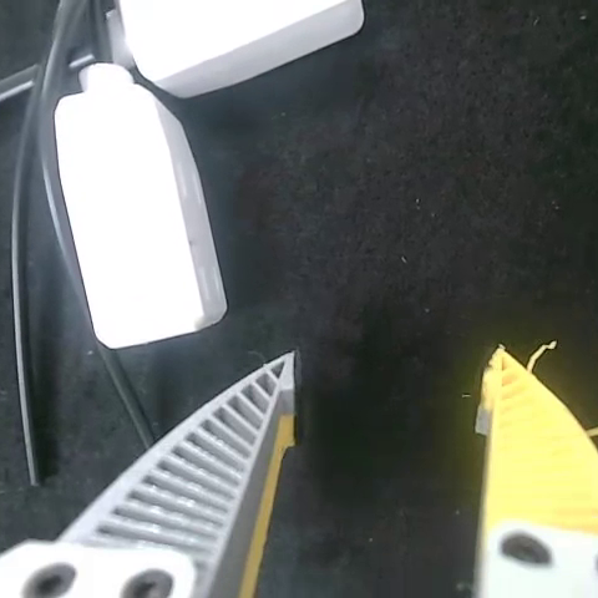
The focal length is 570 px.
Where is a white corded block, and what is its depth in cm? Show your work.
Pixel: (135, 238)
Edges: (98, 63), (167, 337)
Size in the image = √((167 - 98)² + (337 - 63)²) = 283 px
True size ≈ 5.9 cm
Depth = focal length · true size / size in the image = 570 · 5.9 / 283 = 11.9 cm
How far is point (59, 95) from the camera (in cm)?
11.6
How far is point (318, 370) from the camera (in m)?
0.139
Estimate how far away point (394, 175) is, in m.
0.138
